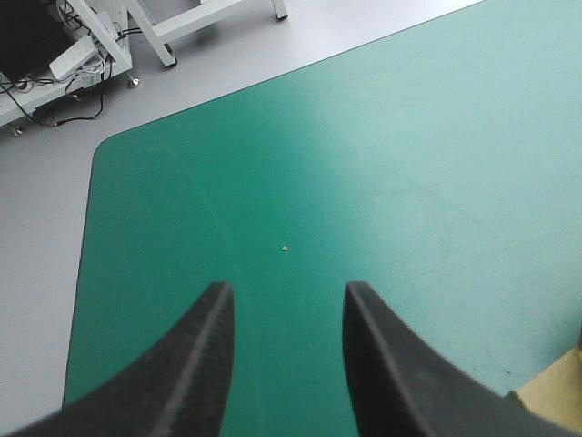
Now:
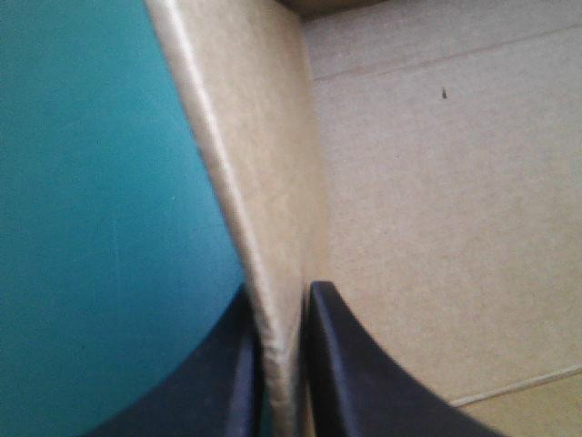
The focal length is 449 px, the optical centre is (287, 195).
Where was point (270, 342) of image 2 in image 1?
moved
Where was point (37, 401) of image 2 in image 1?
hidden
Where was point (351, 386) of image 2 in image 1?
on the gripper
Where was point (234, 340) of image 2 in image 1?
on the gripper
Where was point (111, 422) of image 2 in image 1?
on the gripper
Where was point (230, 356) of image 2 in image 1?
on the gripper
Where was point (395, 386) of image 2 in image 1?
on the gripper
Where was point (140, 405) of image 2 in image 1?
on the gripper
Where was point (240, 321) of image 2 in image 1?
on the gripper
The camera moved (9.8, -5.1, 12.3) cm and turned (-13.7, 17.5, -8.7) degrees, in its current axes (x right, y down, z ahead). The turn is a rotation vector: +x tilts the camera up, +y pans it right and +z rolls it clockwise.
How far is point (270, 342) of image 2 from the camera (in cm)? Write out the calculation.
Match in image 1: it moved, so can't triangulate
Depth ~ 9.0 cm
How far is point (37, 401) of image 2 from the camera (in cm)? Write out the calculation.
Match in image 1: hidden, so can't triangulate
Depth ~ 27.2 cm
